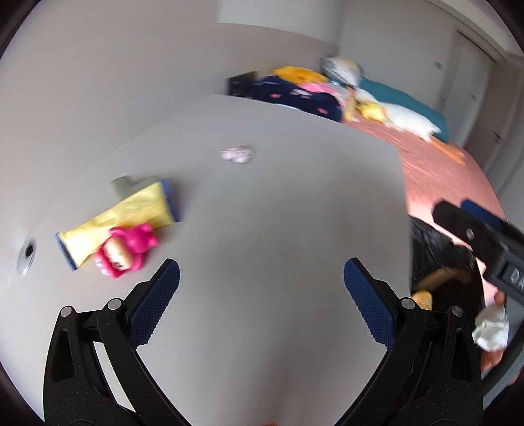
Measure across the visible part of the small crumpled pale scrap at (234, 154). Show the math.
True size ≈ 4.9 cm
Edge pixels: (220, 154), (254, 154)
Size in pixels = 254 − 220 = 34 px
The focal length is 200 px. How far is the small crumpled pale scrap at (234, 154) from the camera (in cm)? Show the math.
Depth = focal length × true size ÷ size in pixels = 200 × 4.9 ÷ 34 = 28.8 cm
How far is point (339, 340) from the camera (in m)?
0.133
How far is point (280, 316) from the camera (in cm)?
14.8
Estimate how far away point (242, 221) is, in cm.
20.8
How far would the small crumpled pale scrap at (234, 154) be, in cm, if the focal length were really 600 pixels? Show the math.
Depth = focal length × true size ÷ size in pixels = 600 × 4.9 ÷ 34 = 86.5 cm
